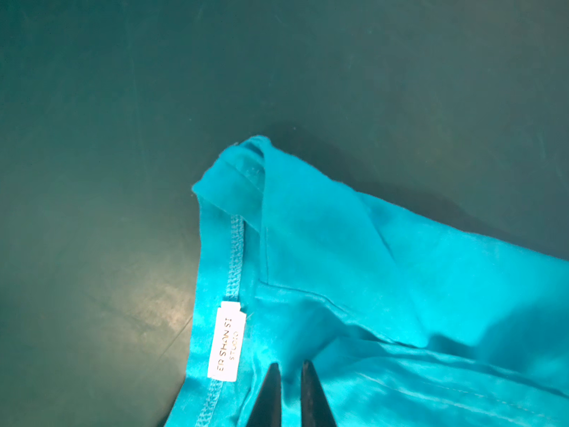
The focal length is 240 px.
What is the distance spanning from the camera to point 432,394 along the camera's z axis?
0.432 ft

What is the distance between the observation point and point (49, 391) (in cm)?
13.7

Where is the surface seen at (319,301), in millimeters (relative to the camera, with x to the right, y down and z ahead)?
(19, 44, 125)

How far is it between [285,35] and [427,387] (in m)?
0.193

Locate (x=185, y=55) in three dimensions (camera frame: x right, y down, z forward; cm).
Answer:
(-4.8, -7.2, 12.1)

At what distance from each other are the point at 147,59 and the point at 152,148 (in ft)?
0.129

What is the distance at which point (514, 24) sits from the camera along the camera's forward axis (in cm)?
12.5

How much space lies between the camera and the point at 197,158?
12.6cm

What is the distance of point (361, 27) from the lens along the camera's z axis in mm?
122

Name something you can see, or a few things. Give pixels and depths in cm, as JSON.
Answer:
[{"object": "white neck label", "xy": [228, 342], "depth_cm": 13.4}]

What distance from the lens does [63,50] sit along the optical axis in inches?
4.68

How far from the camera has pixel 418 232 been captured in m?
0.131

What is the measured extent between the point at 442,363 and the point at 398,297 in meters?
0.049

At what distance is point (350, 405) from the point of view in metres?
0.123

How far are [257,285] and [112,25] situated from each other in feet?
0.448
